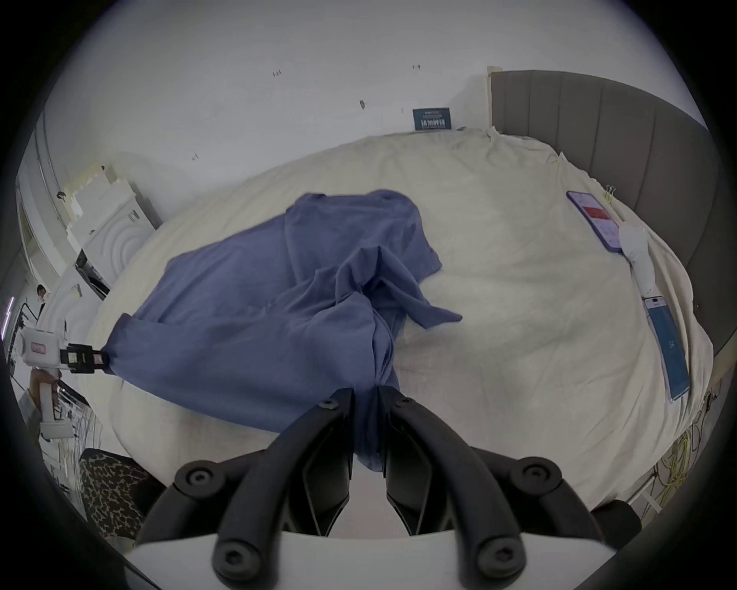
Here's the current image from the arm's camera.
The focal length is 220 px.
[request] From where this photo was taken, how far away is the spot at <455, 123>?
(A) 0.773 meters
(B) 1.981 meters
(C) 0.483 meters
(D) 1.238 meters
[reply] A
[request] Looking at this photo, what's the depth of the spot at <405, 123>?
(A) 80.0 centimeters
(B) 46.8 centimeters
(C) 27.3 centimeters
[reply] A
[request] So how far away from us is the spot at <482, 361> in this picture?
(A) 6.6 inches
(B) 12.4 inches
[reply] A
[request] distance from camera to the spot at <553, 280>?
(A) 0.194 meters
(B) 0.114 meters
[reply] A
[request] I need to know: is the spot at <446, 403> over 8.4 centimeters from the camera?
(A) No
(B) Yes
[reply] B
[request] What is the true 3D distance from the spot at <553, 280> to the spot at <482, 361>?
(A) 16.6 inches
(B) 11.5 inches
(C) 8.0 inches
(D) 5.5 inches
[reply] D
